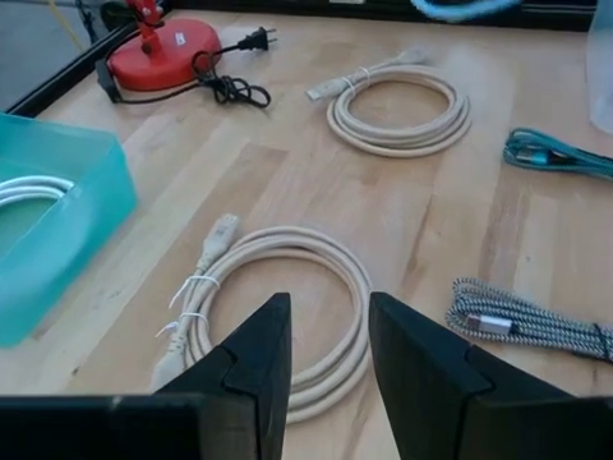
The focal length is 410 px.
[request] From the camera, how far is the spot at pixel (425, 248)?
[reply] About 31.6 cm from the camera.
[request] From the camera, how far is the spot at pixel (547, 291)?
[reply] About 28.3 cm from the camera.
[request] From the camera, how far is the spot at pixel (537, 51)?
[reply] About 47.7 cm from the camera.
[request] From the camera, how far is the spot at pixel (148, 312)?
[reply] About 30.4 cm from the camera.
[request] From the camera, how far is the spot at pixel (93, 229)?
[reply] About 33.6 cm from the camera.
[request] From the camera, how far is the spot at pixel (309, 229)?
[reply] About 32.4 cm from the camera.
